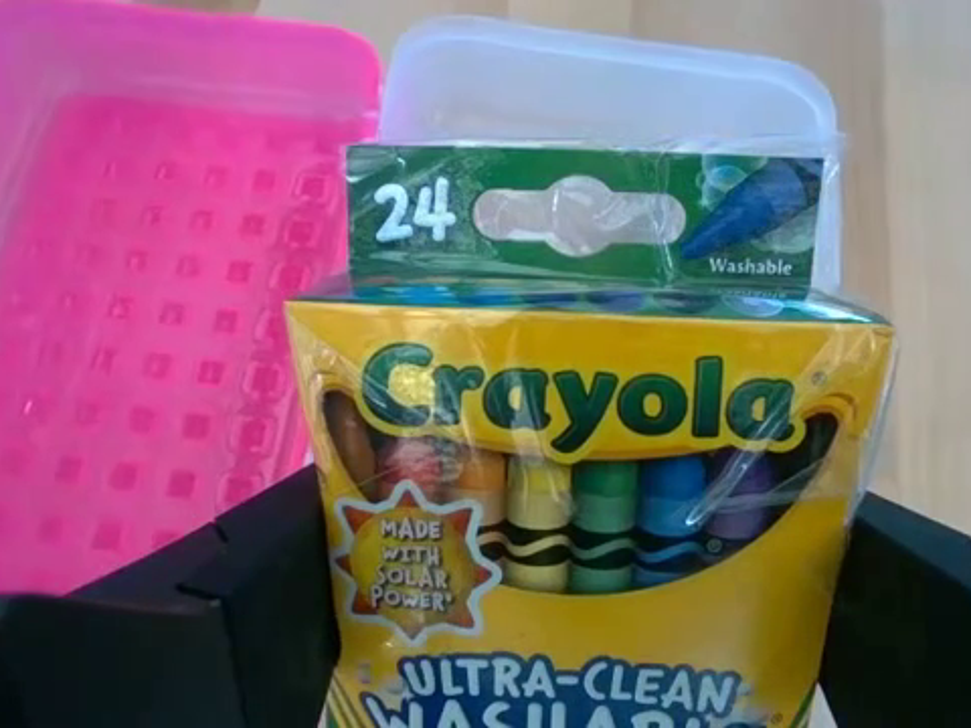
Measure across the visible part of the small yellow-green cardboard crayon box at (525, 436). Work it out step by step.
Actual size ≈ 6.9 cm
Endpoints: (314, 436), (874, 436)
Size in the image = 874 - 314 = 560 px
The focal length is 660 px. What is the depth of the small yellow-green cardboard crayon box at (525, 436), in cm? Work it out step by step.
Depth = focal length * actual size / size in the image = 660 * 6.9 / 560 = 8.1 cm
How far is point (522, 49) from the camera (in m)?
0.196
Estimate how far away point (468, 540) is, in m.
0.081
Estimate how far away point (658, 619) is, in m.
0.082
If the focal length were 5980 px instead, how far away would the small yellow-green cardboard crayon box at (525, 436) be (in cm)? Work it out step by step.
Depth = focal length * actual size / size in the image = 5980 * 6.9 / 560 = 73.7 cm
